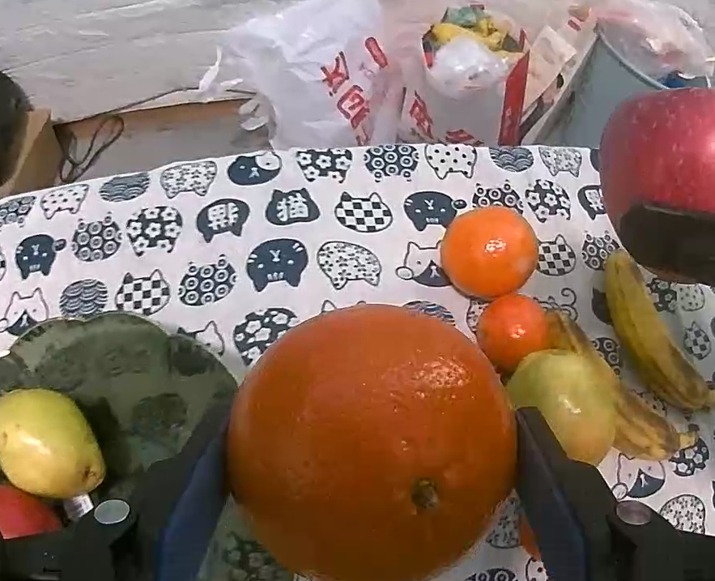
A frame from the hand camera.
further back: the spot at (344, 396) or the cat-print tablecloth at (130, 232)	cat-print tablecloth at (130, 232)
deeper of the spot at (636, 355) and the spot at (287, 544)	spot at (636, 355)
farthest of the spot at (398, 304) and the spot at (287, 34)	spot at (287, 34)
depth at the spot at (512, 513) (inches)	10.5
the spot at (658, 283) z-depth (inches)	14.2
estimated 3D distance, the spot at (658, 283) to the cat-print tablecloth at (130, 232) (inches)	16.4
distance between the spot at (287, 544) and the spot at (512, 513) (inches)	8.8
